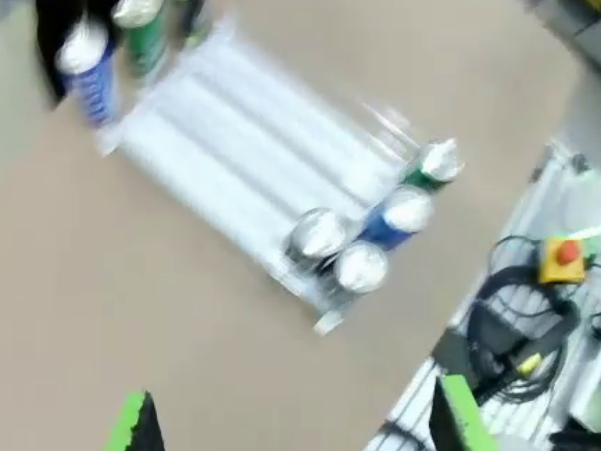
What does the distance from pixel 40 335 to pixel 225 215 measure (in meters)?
0.273

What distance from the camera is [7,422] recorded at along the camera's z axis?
0.501 m

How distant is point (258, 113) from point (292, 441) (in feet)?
1.387

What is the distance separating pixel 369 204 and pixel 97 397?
1.366 ft

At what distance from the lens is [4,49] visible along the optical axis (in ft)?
5.185

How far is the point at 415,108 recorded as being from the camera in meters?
0.719

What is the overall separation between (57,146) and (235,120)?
0.240m

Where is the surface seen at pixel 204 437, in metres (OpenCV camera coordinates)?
(-0.109, 0.248, 0.544)

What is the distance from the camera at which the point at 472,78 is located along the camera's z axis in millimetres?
758

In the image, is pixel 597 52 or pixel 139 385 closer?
pixel 139 385

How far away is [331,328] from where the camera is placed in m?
0.602

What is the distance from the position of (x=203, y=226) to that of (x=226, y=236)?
0.104 ft

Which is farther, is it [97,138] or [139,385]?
[97,138]

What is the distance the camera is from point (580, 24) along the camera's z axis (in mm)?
1982

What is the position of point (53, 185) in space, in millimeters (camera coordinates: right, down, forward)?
(-316, -56, 593)

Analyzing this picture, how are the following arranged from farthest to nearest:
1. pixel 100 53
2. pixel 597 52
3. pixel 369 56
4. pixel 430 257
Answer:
pixel 597 52, pixel 369 56, pixel 430 257, pixel 100 53

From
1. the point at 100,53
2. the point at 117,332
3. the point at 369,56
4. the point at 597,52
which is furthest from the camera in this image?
the point at 597,52

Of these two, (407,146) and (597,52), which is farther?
(597,52)

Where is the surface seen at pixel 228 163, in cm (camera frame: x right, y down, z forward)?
(-9.1, -8.0, 63.5)

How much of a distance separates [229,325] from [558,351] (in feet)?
1.948

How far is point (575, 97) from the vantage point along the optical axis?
79.26 inches

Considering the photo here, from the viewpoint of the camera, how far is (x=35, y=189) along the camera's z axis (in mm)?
587

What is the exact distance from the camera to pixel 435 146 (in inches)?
21.36
